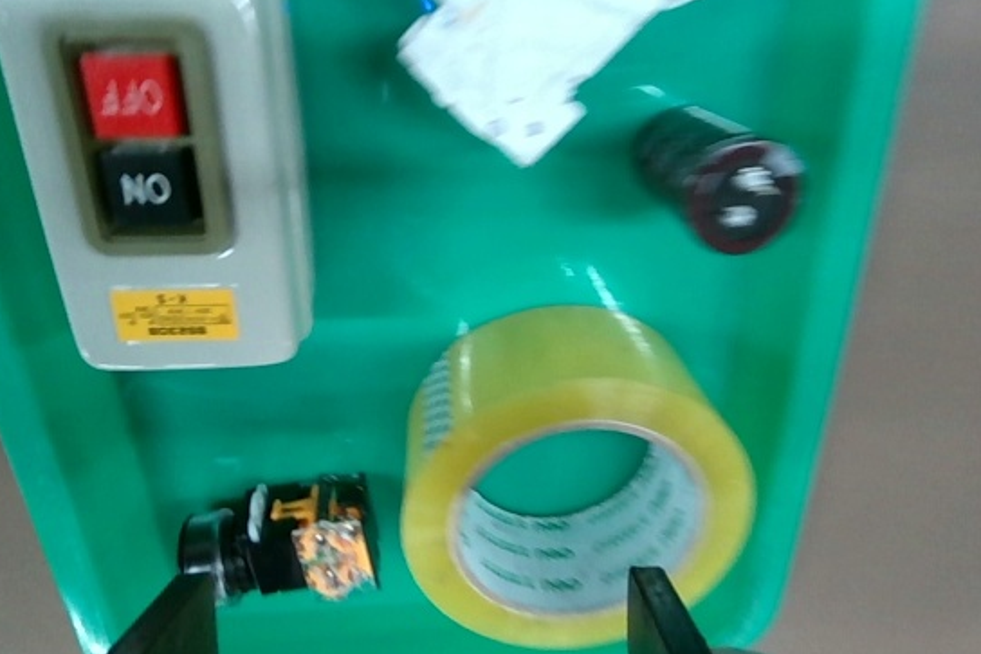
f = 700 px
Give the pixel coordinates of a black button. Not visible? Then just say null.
(720,177)
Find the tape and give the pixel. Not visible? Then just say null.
(563,364)
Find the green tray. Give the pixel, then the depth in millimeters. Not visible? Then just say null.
(356,348), 242 mm
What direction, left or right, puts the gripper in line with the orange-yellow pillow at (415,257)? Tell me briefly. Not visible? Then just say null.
null
